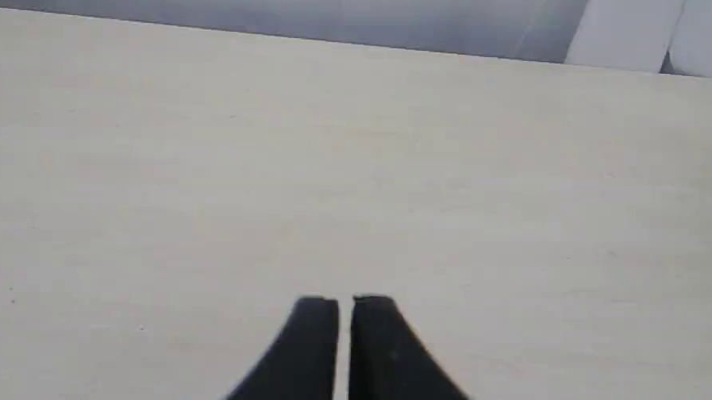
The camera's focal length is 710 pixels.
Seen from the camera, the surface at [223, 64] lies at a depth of 60.5 cm.
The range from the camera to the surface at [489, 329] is 38.0 cm.
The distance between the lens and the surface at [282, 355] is 9.3 cm.
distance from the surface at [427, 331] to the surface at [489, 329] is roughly 3.4 cm
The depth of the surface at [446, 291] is 40.0 cm.
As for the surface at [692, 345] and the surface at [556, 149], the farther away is the surface at [556, 149].
